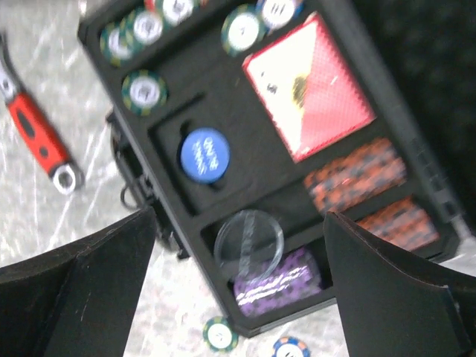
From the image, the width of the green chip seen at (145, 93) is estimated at 4.1 cm.
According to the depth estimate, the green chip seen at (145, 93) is 29.7 cm from the camera.
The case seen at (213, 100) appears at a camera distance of 27.5 cm.
